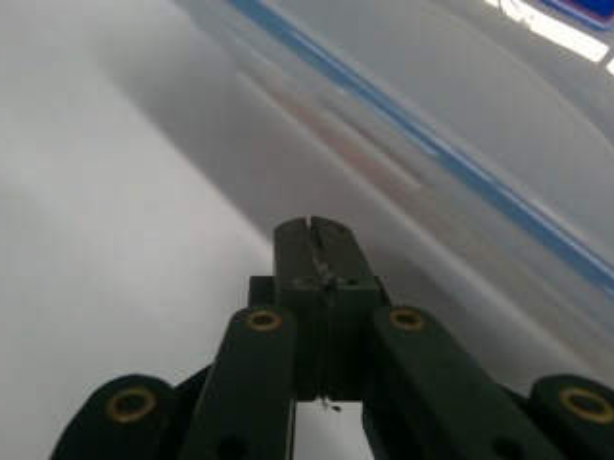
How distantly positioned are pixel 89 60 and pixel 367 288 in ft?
0.516

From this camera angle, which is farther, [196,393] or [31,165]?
[31,165]

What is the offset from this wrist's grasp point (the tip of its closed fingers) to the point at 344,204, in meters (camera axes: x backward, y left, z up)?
(-0.037, -0.013, 0.016)

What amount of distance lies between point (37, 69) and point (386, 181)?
148mm

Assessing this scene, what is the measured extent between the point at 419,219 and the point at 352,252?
0.220 feet

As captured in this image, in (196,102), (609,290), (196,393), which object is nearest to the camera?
(196,393)

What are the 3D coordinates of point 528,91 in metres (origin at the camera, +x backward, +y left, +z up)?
(-0.168, -0.085, 0.054)

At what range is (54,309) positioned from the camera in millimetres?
126

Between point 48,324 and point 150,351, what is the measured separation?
0.034 meters

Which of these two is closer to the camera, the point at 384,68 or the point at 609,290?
the point at 609,290

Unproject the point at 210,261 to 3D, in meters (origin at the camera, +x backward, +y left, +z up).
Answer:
(-0.137, 0.032, -0.011)

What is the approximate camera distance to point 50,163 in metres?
0.146

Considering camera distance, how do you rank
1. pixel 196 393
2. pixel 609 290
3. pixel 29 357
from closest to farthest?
1. pixel 196 393
2. pixel 29 357
3. pixel 609 290

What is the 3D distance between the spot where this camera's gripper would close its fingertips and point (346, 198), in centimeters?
4.4

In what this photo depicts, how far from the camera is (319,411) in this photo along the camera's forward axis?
4.82 inches

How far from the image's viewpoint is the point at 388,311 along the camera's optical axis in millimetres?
75

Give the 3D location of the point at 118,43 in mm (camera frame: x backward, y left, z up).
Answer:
(-171, 81, 80)

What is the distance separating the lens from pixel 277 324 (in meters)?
0.070

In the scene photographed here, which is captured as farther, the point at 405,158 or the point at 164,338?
the point at 405,158

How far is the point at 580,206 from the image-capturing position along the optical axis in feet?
0.501

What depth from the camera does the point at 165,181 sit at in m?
0.147

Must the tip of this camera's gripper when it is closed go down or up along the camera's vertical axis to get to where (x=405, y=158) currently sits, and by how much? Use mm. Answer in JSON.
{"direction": "up", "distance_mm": 33}

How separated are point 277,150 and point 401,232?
0.054m

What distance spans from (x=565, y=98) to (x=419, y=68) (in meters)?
0.055

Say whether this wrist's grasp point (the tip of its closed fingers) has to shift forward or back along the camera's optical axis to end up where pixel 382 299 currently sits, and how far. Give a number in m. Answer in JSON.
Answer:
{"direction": "back", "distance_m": 0.029}

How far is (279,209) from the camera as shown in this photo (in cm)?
14.7

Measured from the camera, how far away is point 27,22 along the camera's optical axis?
0.563ft
